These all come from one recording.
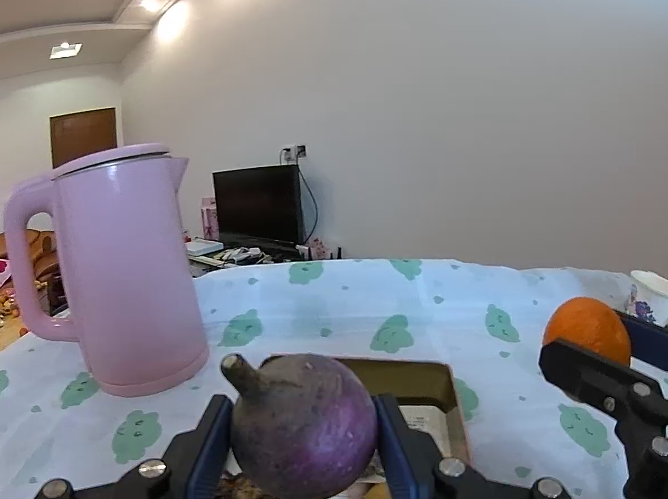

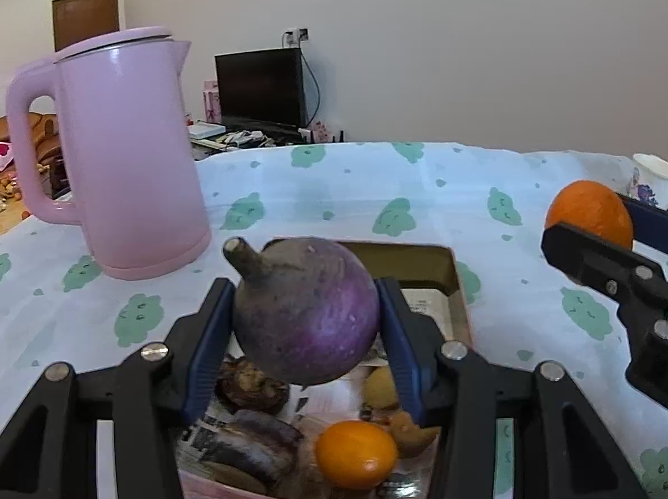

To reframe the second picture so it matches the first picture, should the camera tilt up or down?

Up

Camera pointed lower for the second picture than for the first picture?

Yes

